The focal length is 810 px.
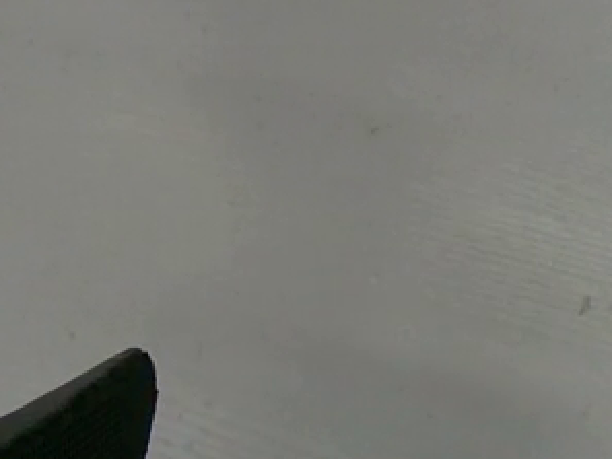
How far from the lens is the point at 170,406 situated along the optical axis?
0.308 meters

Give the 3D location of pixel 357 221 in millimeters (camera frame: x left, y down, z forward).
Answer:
(-20, -3, 302)

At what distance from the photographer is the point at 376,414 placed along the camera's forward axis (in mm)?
293

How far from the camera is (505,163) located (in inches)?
11.58

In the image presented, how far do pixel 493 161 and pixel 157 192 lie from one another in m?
0.128

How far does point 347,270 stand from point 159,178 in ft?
0.265

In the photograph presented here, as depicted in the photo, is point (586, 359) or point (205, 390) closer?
point (586, 359)

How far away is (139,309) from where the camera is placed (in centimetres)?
31.5

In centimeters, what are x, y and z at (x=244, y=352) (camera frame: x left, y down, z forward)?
(2.2, 4.6, 30.5)

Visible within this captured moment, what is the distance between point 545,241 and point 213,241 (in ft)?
0.405

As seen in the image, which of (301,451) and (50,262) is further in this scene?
(50,262)

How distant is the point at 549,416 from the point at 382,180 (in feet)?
0.347

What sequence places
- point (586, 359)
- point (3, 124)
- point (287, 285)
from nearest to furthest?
point (586, 359) → point (287, 285) → point (3, 124)

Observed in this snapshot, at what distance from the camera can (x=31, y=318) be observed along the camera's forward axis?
32.3 centimetres

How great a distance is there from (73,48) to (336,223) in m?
0.126

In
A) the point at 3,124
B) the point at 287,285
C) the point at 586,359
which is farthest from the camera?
the point at 3,124

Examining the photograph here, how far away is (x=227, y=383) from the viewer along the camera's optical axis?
0.305 meters

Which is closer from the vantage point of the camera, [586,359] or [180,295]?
[586,359]

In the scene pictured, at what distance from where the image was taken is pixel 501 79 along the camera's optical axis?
298mm

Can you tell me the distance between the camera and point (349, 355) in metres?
0.297

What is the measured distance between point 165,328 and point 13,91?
0.369 ft

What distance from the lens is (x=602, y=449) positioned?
0.905 feet

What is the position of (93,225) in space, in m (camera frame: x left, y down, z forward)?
(0.080, -0.001, 0.322)
